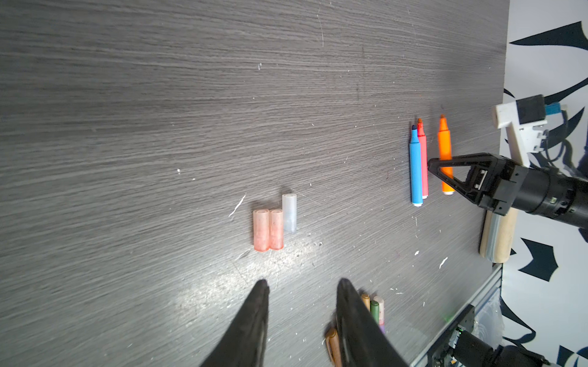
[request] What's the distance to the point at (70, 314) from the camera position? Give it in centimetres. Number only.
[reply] 14.2
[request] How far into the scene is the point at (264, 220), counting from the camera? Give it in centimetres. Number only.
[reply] 19.6
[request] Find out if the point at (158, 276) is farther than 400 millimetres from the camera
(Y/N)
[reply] N
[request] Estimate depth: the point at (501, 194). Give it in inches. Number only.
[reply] 10.8
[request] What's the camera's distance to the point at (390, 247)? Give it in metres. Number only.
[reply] 0.328
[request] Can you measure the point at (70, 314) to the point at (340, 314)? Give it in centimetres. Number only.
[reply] 18.8
